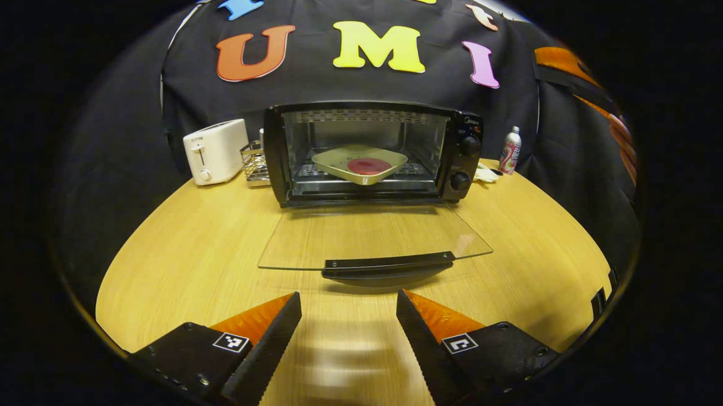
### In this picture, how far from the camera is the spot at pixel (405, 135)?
Around 49.4 cm.

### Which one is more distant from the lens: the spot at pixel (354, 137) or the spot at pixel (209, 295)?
The spot at pixel (354, 137).

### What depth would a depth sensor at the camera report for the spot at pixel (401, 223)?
Around 32.1 cm.

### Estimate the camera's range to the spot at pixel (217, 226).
Around 29.0 cm.

